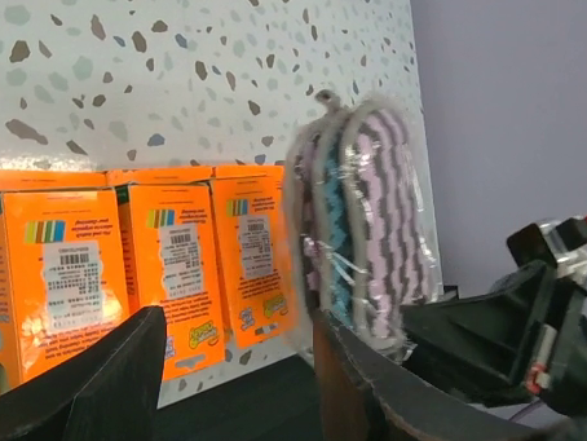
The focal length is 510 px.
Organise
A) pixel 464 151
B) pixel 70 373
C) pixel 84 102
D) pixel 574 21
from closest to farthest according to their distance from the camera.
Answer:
pixel 70 373, pixel 84 102, pixel 574 21, pixel 464 151

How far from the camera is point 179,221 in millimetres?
346

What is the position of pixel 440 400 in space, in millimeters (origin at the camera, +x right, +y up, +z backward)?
(24, -29, -82)

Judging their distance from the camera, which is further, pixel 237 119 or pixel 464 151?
pixel 464 151

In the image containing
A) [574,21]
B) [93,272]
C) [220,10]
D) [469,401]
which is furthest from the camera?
[574,21]

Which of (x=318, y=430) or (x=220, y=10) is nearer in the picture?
(x=220, y=10)

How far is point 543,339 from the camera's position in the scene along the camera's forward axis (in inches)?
12.75

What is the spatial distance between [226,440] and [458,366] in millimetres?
247

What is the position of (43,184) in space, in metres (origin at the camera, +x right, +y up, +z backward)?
(-0.164, 0.024, -0.320)

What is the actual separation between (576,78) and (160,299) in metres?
0.719

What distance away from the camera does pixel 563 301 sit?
1.126ft

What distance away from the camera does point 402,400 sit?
0.268ft

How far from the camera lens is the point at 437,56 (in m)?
0.890

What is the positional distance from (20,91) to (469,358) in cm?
36.4

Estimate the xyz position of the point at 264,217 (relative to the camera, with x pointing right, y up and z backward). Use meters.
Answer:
(-0.024, 0.002, -0.413)

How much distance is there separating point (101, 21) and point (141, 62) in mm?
46

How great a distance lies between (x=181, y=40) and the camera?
1.582 ft

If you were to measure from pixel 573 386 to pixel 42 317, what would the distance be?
0.338 m

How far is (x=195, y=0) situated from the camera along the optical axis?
0.501 meters

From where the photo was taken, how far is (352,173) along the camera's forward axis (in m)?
0.306

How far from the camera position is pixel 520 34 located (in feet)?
2.658

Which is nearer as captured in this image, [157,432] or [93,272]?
[93,272]

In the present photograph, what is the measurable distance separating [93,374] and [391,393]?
54 mm
